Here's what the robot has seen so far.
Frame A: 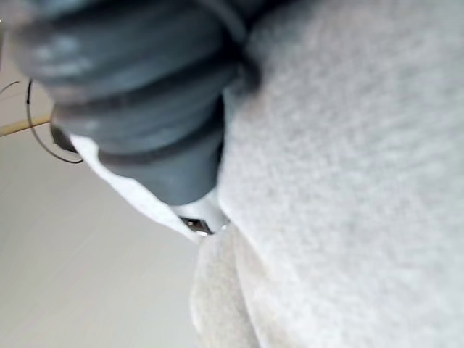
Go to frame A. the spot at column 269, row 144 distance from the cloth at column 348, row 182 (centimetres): 2
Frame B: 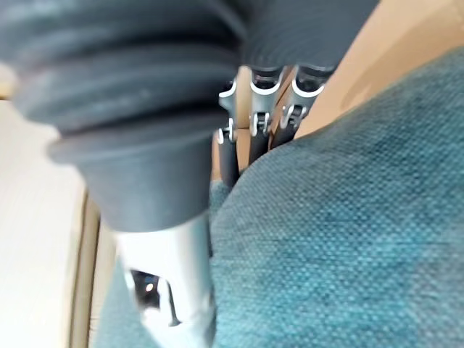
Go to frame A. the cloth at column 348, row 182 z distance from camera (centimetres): 5
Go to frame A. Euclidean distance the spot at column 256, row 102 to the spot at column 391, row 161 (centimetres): 4
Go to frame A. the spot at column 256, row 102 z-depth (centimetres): 7
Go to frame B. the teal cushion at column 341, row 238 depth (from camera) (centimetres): 8
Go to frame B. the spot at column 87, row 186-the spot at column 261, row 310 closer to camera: spot at column 87, row 186
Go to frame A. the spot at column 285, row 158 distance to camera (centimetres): 6
